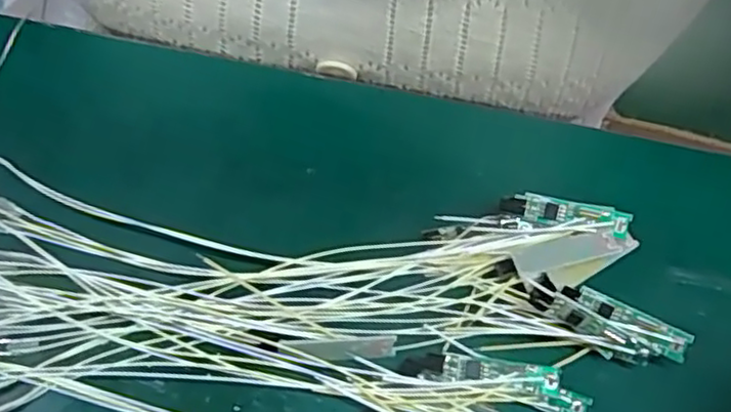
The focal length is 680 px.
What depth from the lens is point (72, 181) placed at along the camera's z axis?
214 mm

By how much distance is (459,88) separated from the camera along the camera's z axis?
0.815 feet

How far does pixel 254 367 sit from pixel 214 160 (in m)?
0.072

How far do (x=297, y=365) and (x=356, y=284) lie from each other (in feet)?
0.092

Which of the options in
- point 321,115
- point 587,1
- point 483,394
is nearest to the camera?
point 483,394

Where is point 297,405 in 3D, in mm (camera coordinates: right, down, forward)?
(-18, 53, 183)

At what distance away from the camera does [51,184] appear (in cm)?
21.2

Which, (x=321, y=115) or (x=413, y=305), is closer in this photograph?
(x=413, y=305)

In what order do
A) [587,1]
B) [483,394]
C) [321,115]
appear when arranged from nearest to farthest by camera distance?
[483,394]
[587,1]
[321,115]

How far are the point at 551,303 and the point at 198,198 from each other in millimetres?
110

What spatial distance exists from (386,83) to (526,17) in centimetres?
5.6

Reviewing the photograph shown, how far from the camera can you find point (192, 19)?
246 millimetres

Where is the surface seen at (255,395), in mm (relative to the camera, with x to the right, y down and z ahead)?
(-30, 51, 184)

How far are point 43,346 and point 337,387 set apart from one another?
0.080 meters

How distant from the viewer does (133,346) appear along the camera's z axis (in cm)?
18.7

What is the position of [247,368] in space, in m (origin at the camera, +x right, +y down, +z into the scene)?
(-0.031, 0.043, 0.182)

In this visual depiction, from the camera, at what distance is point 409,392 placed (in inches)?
7.18

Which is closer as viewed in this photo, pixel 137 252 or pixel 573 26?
pixel 137 252

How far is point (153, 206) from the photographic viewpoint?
211 mm

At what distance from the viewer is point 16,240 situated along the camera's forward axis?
0.653 ft

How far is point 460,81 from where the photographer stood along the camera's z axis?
24.5cm

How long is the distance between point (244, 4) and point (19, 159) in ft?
0.293

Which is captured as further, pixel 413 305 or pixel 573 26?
pixel 573 26
